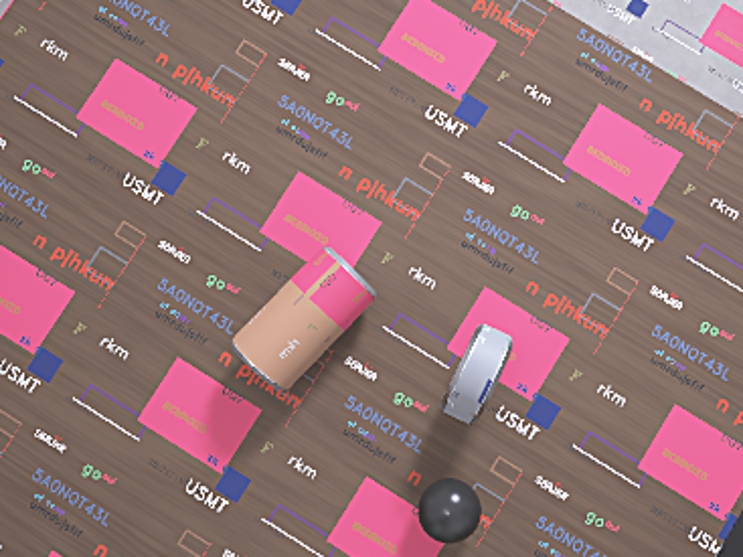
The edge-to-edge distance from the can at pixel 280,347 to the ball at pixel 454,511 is 15.0cm.
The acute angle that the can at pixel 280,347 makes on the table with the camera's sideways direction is 46°.
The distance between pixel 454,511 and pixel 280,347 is 20.3cm.
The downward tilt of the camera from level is 79°.
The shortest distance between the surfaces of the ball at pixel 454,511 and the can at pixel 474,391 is 5.1cm.
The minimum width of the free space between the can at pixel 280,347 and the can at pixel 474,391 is 9.3cm.
